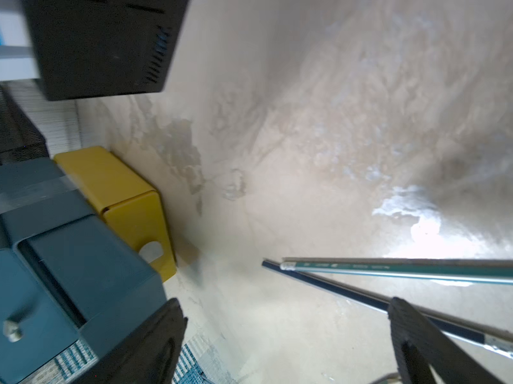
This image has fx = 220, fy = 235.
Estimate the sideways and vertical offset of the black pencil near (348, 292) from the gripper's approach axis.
It's 4.8 centimetres to the right and 5.3 centimetres down in the gripper's frame.
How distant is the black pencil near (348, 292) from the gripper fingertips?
I'd put it at 9.0 centimetres.
